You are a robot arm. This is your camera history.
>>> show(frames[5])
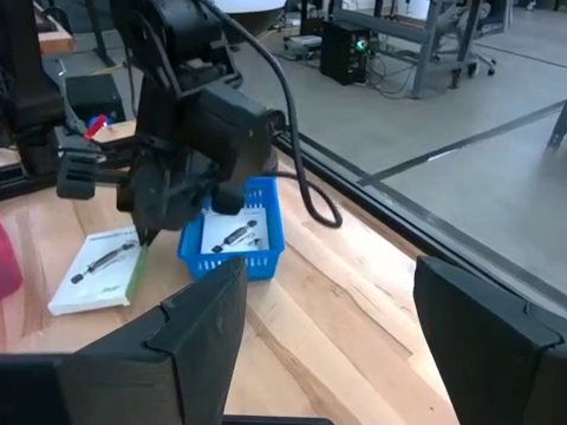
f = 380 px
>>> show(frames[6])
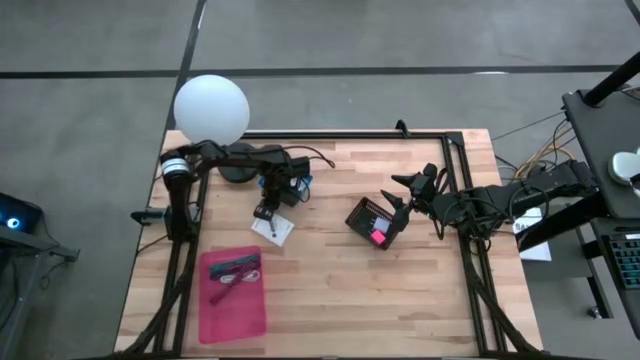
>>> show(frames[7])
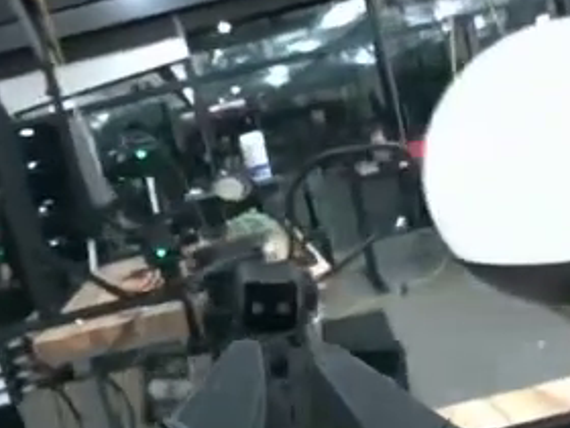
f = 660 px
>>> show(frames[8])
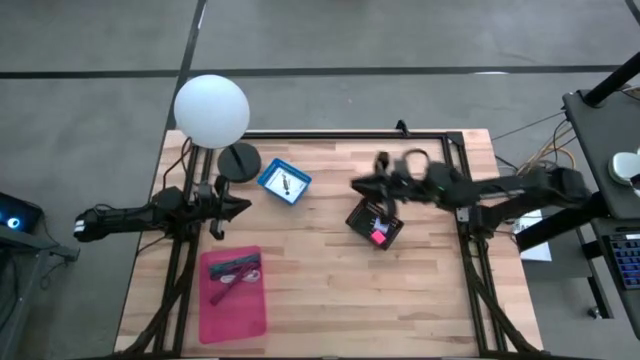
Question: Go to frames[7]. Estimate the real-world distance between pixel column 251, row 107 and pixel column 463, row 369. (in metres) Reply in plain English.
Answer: The straight-line distance between pixel column 251, row 107 and pixel column 463, row 369 is 2.37 m.

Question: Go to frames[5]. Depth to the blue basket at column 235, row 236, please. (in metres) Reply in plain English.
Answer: The blue basket at column 235, row 236 is at a depth of 0.49 m.

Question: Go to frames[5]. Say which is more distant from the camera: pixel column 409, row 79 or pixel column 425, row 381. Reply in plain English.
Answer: Seen from the camera, of pixel column 409, row 79 and pixel column 425, row 381 the further one is pixel column 409, row 79.

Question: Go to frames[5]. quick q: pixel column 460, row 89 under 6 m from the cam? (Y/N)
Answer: Y

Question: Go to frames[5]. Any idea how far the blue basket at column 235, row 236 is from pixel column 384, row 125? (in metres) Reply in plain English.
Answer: The distance of the blue basket at column 235, row 236 from pixel column 384, row 125 is about 2.50 m.

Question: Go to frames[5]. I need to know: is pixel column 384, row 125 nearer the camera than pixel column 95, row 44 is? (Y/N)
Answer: Y

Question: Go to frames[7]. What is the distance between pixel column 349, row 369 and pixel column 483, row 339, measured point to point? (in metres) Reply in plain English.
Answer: The straight-line distance between pixel column 349, row 369 and pixel column 483, row 339 is 3.16 m.

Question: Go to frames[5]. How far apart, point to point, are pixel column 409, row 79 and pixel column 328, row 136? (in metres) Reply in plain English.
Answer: In the real scene, pixel column 409, row 79 and pixel column 328, row 136 are separated by 1.39 m, point to point.

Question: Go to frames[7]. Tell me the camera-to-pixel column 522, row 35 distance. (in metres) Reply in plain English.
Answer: Pixel column 522, row 35 has a depth from the camera of 0.46 m.

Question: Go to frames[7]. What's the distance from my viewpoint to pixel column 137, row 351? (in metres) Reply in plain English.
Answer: The range from the camera to pixel column 137, row 351 is 1.66 m.

